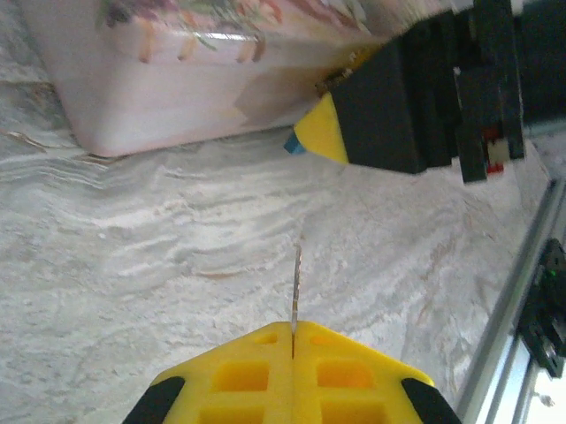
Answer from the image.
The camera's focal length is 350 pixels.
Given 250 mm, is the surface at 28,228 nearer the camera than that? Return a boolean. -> true
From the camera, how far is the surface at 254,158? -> 221 mm
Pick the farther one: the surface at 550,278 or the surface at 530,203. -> the surface at 530,203
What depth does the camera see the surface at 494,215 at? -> 408 mm
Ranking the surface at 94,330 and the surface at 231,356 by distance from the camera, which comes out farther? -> the surface at 94,330
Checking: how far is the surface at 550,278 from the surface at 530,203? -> 127 mm
